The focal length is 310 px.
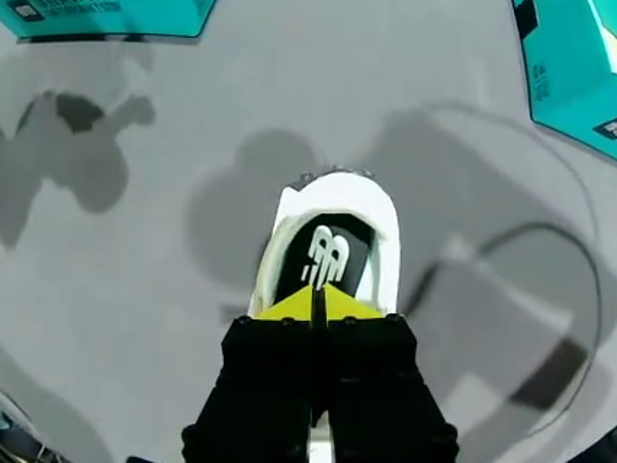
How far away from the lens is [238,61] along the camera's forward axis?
26.9 cm

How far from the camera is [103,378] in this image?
0.261m

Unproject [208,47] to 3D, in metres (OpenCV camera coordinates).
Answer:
(-0.108, -0.188, 0.267)

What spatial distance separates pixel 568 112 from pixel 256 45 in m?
0.354

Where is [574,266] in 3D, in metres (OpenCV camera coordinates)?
(0.334, 0.064, 0.283)

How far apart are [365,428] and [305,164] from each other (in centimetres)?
24.1

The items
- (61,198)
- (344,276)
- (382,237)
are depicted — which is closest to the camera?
(382,237)

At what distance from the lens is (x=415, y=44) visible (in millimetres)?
276

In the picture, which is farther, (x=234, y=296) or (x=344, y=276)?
(x=234, y=296)

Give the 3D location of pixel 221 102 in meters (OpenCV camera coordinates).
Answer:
(-0.085, -0.121, 0.268)

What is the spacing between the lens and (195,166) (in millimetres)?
267

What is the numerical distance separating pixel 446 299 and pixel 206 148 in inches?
10.65

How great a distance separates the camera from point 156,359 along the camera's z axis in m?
0.265

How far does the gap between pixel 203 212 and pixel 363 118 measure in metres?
0.173

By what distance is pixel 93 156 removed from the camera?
0.263 meters

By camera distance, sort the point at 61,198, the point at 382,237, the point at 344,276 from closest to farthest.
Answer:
the point at 382,237 < the point at 344,276 < the point at 61,198

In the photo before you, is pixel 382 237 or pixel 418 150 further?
pixel 418 150

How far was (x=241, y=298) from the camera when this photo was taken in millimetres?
269

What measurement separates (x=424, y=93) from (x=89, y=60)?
15.65 inches

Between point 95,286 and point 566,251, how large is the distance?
1.764ft

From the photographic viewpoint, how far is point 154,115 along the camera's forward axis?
0.871 feet

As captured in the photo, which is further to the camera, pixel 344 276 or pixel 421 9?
pixel 421 9

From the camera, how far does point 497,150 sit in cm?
27.9
